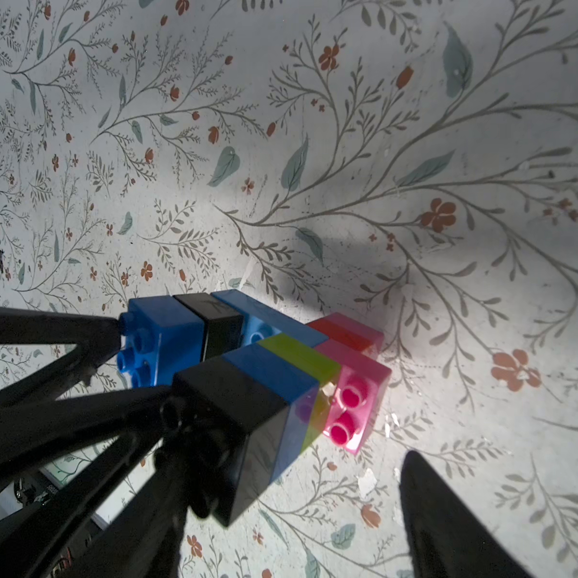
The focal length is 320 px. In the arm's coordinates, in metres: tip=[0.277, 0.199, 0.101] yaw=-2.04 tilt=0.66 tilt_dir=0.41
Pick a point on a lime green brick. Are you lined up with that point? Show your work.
Lime green brick: at (315, 364)
Spot straight below the gripper: (353, 414)
Error right in the image ~ -0.011 m
Error up in the image ~ 0.020 m
Image right, in the arm's axes = (cos(yaw), sin(yaw)) = (cos(-2.04), sin(-2.04)) = (-0.452, -0.892)
Image up, in the arm's axes = (-sin(yaw), cos(yaw)) = (0.892, -0.452)
Move = error right * image right + error up * image up = -0.011 * (-0.452, -0.892) + 0.020 * (0.892, -0.452) = (0.023, 0.001) m
Target = tip + move = (0.277, 0.199) + (0.023, 0.001) = (0.300, 0.200) m
Length of the move = sqrt(0.023**2 + 0.001**2) = 0.023 m
Lined up (within 0.02 m)? 0.023 >= 0.02, so no
